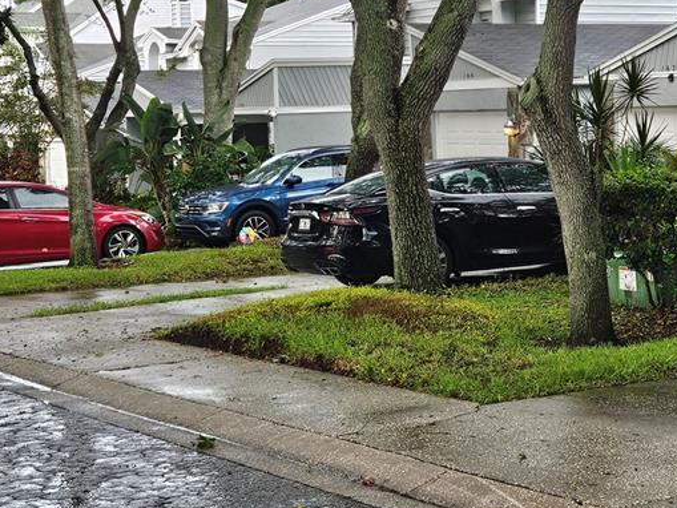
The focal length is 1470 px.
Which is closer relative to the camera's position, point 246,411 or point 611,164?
point 246,411

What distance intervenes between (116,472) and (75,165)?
13223 millimetres

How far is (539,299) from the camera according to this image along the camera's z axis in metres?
14.6

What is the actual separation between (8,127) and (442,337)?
94.1 ft

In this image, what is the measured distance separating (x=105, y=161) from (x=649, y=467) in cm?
2196

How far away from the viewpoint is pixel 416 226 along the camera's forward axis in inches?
578

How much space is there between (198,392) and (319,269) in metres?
6.36

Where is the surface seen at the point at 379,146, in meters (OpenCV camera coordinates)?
(0.41, -1.06, 14.59)

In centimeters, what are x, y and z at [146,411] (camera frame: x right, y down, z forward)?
(-134, 110, 1058)

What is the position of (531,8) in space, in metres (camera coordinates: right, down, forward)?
(4.63, -5.91, 34.87)

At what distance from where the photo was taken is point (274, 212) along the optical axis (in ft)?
83.5

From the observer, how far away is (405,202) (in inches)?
575

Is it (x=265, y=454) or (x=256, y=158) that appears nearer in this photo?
(x=265, y=454)

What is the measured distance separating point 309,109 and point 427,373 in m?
27.0

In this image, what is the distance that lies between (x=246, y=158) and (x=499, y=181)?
12.4 metres

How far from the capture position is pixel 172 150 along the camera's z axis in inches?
1110

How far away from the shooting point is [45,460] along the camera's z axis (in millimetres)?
9058

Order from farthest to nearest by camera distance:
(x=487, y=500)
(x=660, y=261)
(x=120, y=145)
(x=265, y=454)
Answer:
(x=120, y=145) → (x=660, y=261) → (x=265, y=454) → (x=487, y=500)

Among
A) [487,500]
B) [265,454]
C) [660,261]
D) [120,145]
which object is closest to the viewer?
[487,500]

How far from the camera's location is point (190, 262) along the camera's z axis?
21040 mm

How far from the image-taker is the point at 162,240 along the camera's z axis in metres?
25.2

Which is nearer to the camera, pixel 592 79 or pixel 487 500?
pixel 487 500

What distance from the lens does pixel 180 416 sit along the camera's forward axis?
33.6 feet
